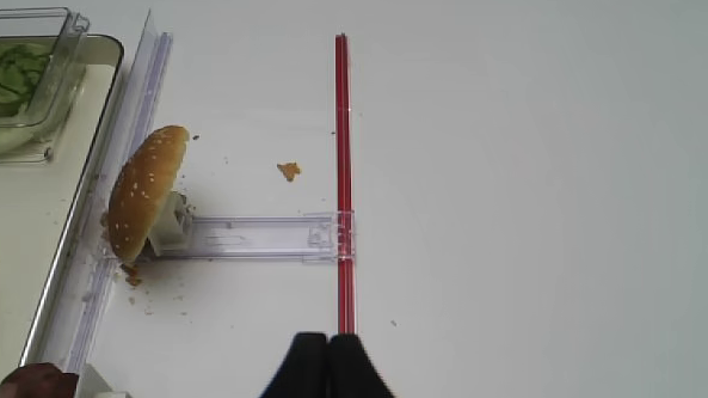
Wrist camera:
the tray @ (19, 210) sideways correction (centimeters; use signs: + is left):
+22
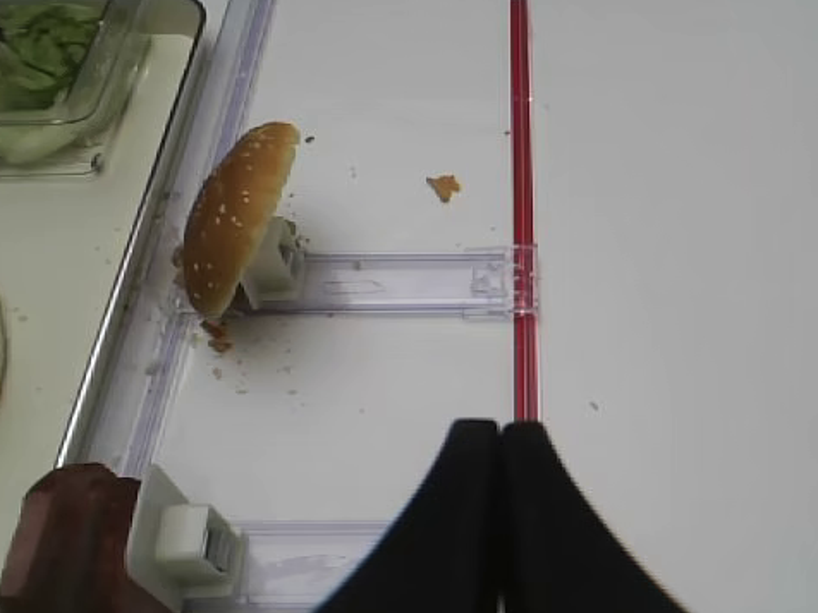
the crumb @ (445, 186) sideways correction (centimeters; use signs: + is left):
+3
